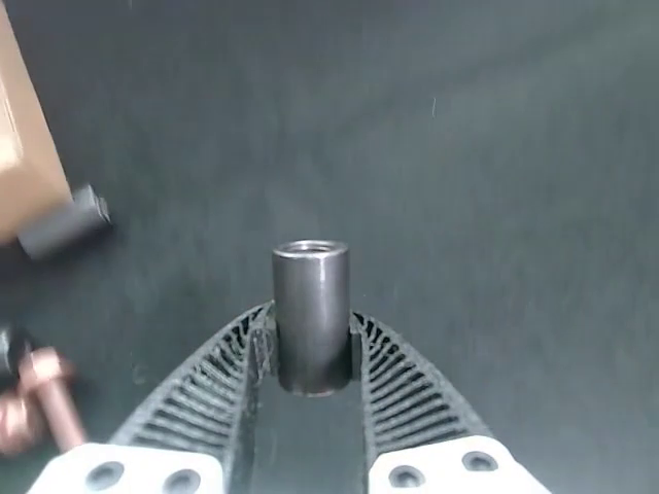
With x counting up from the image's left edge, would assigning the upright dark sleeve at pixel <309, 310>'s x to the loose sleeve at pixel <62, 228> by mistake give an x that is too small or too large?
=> too large
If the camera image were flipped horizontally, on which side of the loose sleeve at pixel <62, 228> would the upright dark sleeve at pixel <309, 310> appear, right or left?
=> left
